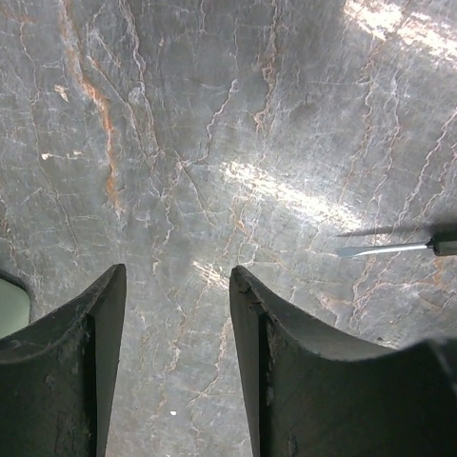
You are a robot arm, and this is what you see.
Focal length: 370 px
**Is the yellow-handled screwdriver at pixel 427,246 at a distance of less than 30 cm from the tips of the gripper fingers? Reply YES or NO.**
YES.

